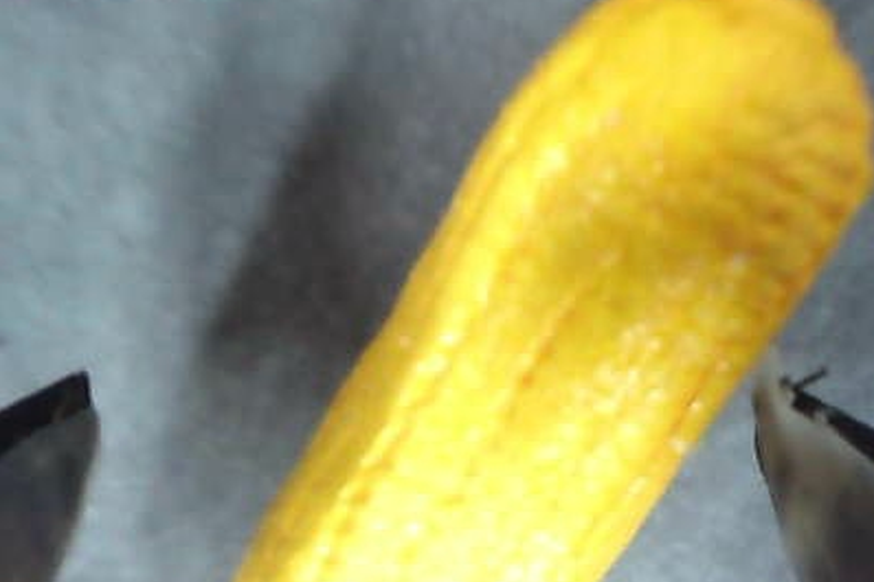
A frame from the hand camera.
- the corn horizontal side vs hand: right
